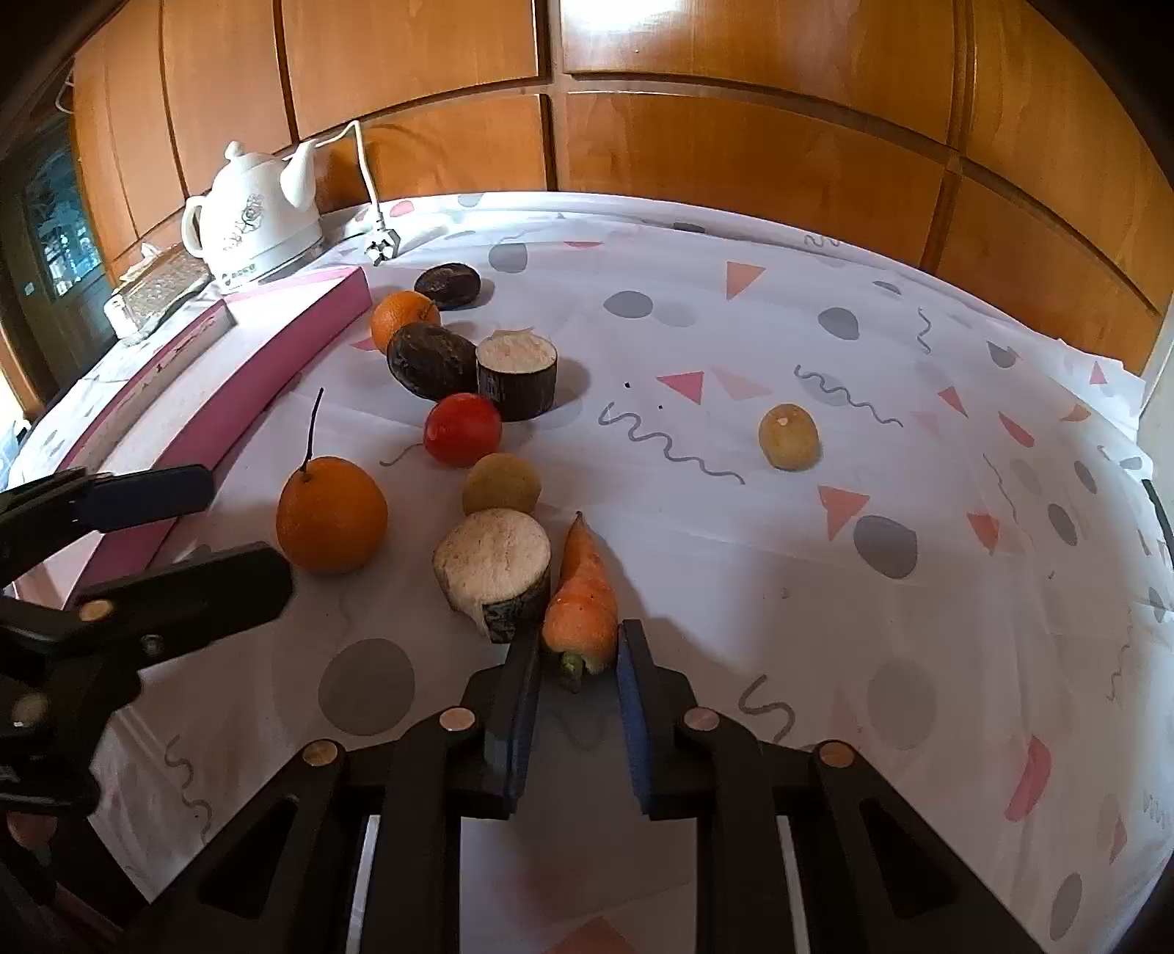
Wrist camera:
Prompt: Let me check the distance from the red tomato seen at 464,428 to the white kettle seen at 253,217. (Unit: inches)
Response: 17.3

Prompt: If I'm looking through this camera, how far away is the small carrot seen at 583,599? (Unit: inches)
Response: 4.6

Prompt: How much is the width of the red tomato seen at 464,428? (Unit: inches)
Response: 1.2

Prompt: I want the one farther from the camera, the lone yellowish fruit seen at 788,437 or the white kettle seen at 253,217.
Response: white kettle

